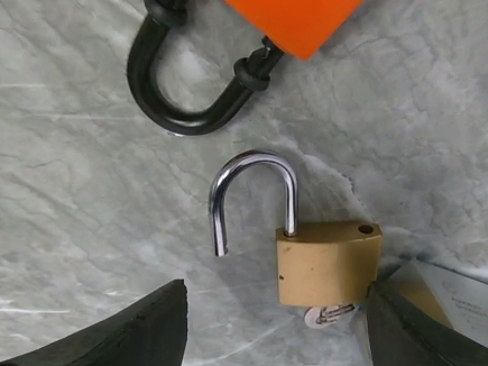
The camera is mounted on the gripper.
Operator: How far the fingers are from the brass padlock at 329,261? A rough figure will do.
Robot: 2 centimeters
Operator: How far the fingers are from the orange padlock at 298,8? A rough figure will do.
Robot: 9 centimeters
